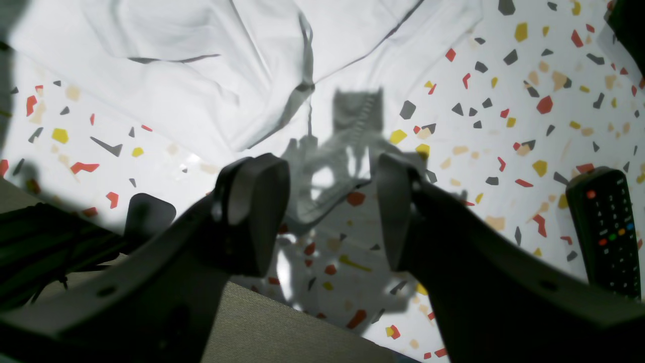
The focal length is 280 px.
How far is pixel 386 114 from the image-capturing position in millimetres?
229

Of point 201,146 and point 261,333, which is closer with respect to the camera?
point 201,146

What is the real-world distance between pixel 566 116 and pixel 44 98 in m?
0.432

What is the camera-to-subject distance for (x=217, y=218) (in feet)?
0.262

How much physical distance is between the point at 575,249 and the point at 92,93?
427mm

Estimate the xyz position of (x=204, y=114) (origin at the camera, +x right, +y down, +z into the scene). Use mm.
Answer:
(-94, -54, 219)

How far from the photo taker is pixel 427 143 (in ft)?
0.771

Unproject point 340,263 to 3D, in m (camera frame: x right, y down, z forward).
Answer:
(0.016, 0.072, 0.242)

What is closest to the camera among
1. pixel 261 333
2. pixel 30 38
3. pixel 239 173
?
pixel 239 173

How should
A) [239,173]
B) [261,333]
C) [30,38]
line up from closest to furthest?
[239,173], [30,38], [261,333]

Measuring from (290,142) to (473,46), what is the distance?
17.1 centimetres

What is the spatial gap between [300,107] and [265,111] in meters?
0.028

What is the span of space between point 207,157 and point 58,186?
0.125 meters

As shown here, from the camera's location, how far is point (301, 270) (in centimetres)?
24.1

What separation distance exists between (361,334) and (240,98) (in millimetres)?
230

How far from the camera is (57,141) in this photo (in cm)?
21.9

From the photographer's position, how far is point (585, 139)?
9.42 inches

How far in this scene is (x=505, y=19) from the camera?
226mm

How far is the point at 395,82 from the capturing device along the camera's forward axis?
22.5 centimetres

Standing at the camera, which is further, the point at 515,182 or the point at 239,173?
the point at 515,182

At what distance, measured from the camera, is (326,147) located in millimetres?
227

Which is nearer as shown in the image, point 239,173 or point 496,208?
point 239,173

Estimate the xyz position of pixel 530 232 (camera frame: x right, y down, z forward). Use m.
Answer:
(0.183, 0.044, 0.241)
